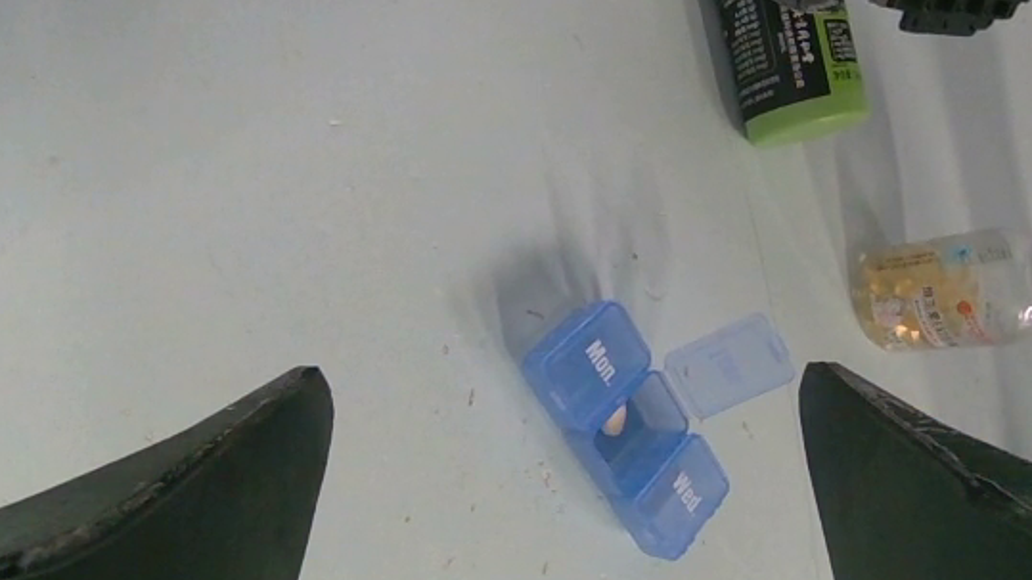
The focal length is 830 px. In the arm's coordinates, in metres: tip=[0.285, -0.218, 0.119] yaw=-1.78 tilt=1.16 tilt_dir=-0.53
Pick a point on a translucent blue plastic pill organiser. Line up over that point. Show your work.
Translucent blue plastic pill organiser: pixel (615, 402)
Spot straight below the gripper: (342, 411)
Error right in the image ≈ 0.084 m
Error up in the image ≈ 0.004 m
Image right, in the arm's axes = (cos(yaw), sin(yaw)) = (cos(-1.78), sin(-1.78)) = (-0.208, -0.978)
Image up, in the arm's axes = (-sin(yaw), cos(yaw)) = (0.978, -0.208)
Move = error right × image right + error up × image up = 0.084 × (-0.208, -0.978) + 0.004 × (0.978, -0.208) = (-0.014, -0.083) m
New position = tip + move = (0.285, -0.218) + (-0.014, -0.083) = (0.271, -0.301) m
Distance to move = √((-0.014)² + (-0.083)²) = 0.084 m
Already lined up (within 0.02 m)? 0.084 ≥ 0.02, so no
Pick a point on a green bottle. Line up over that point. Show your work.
Green bottle: pixel (789, 48)
Spot straight below the gripper: (342, 411)
Error right in the image ≈ 0.160 m
Error up in the image ≈ 0.142 m
Image right, in the arm's axes = (cos(yaw), sin(yaw)) = (cos(-1.78), sin(-1.78)) = (-0.208, -0.978)
Image up, in the arm's axes = (-sin(yaw), cos(yaw)) = (0.978, -0.208)
Move = error right × image right + error up × image up = 0.160 × (-0.208, -0.978) + 0.142 × (0.978, -0.208) = (0.106, -0.186) m
New position = tip + move = (0.285, -0.218) + (0.106, -0.186) = (0.391, -0.404) m
Distance to move = √(0.106² + (-0.186)²) = 0.214 m
Already lined up (within 0.02 m)? 0.214 ≥ 0.02, so no
